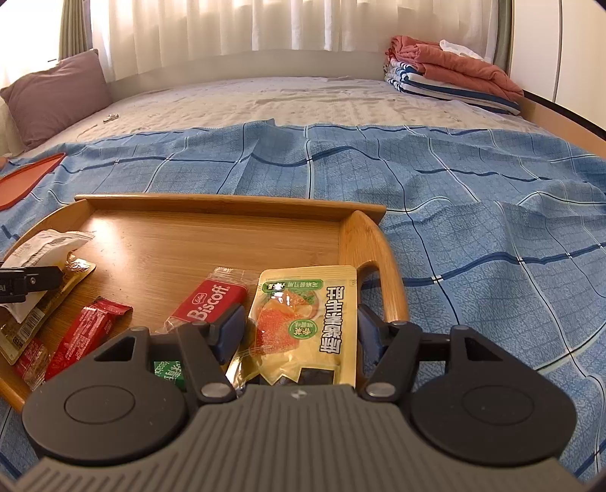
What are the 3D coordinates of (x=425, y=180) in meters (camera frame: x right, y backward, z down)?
(0.154, -0.319, -0.075)

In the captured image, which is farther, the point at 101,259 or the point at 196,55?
the point at 196,55

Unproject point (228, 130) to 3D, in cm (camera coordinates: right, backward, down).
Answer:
(-10.9, -40.7, -17.3)

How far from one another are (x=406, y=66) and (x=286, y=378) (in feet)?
3.746

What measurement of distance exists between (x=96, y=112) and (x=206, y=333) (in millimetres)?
1576

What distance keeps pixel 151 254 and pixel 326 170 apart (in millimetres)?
225

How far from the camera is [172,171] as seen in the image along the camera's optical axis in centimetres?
34.9

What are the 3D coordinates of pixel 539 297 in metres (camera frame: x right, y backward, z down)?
(0.210, -0.178, 0.049)

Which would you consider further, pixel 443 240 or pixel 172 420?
pixel 443 240

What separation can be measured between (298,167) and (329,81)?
924 mm

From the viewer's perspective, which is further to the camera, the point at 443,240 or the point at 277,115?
the point at 277,115

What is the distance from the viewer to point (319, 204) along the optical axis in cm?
25.8

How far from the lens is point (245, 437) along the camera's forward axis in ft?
0.139

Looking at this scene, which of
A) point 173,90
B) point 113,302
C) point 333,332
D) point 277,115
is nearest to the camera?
point 333,332

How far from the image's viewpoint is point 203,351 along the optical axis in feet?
0.243

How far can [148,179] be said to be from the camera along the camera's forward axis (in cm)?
34.0

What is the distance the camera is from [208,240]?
0.241m

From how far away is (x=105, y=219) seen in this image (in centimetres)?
26.8

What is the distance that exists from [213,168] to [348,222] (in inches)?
8.05

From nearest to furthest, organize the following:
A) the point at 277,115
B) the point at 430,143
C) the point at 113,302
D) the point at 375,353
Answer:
1. the point at 375,353
2. the point at 113,302
3. the point at 430,143
4. the point at 277,115

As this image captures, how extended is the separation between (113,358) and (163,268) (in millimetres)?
156

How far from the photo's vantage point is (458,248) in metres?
0.225

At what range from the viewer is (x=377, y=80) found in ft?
3.792
